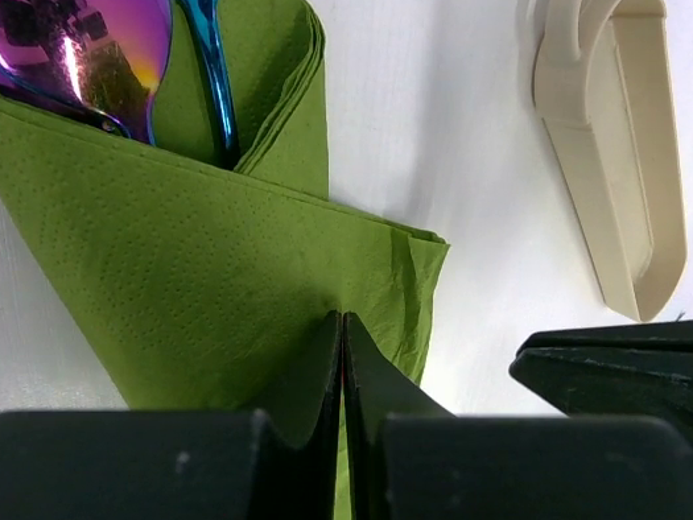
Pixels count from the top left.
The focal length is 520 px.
Does the camera see the surface at (x=252, y=243) at a greater distance than the surface at (x=610, y=279)? Format: JSON -> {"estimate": false}
Need depth of the surface at (x=89, y=316) from the camera. Report lengths in cm. Format: JSON -> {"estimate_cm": 10.4}
Using depth, how far is the surface at (x=252, y=243) from the surface at (x=291, y=416) in cm? Format: JSON -> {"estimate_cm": 5.0}
